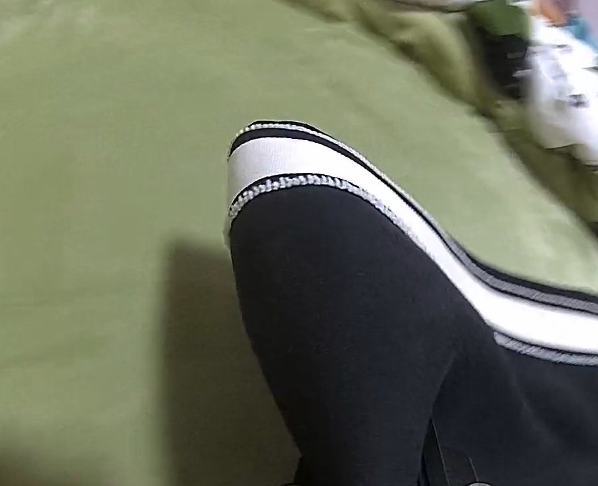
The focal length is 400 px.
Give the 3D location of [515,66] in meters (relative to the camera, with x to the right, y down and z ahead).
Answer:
(0.337, -0.313, 0.558)

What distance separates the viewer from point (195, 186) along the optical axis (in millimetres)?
258

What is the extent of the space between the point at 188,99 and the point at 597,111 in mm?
630

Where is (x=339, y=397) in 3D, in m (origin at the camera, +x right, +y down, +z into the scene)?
(0.010, 0.039, 0.097)

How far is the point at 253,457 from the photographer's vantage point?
0.176 metres

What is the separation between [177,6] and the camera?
37.9 cm

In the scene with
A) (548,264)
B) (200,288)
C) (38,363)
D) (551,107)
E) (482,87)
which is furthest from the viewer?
(482,87)

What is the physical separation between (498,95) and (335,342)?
2.169 feet

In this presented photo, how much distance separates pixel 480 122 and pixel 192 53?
50.1 cm

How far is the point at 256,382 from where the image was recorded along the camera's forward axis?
0.662 feet

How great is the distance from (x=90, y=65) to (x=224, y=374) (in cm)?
26.4

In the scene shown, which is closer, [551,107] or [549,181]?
[551,107]

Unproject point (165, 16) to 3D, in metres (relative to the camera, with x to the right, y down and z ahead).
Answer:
(-0.150, -0.240, 0.359)

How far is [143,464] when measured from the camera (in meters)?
0.152

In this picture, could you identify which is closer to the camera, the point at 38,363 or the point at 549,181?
the point at 38,363

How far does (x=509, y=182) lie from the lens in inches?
21.77

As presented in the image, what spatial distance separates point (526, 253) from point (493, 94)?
0.321m

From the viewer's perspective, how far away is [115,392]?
0.166 m

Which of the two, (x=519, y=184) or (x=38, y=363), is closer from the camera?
(x=38, y=363)

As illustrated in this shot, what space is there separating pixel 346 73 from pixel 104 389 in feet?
1.392

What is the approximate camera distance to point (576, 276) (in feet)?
1.686

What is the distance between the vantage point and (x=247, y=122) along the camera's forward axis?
320mm

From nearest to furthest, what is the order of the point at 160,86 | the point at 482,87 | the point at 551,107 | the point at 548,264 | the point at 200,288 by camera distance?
the point at 200,288
the point at 160,86
the point at 548,264
the point at 551,107
the point at 482,87
